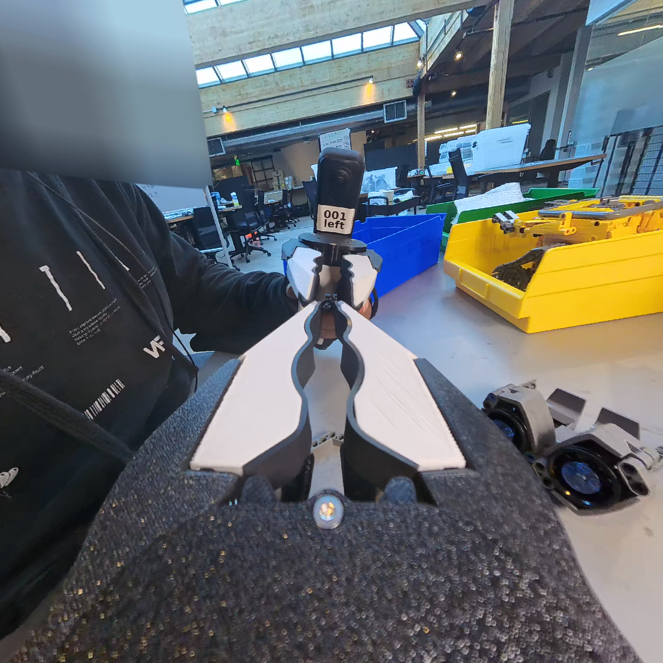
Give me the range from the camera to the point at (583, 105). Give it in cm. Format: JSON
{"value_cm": 431.6}
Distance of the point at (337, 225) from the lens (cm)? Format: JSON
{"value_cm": 30.6}
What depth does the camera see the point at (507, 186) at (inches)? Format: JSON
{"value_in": 26.1}
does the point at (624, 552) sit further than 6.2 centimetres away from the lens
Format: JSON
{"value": true}
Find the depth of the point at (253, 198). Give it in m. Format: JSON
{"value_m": 4.210}
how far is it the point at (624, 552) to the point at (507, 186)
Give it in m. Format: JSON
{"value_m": 0.744}
